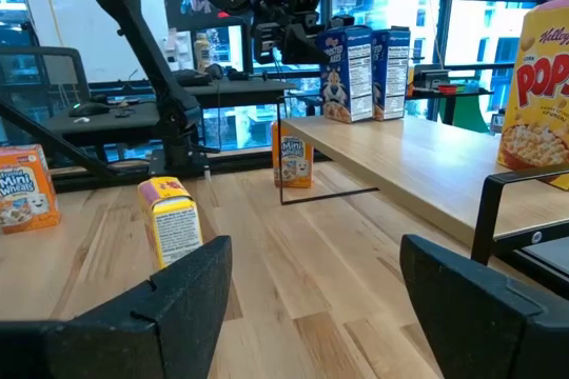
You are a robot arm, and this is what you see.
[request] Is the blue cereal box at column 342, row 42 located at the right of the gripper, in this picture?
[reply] Yes
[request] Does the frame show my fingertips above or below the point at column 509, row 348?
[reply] Above
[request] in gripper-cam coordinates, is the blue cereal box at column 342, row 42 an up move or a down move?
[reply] Up
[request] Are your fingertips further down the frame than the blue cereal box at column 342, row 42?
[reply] Yes
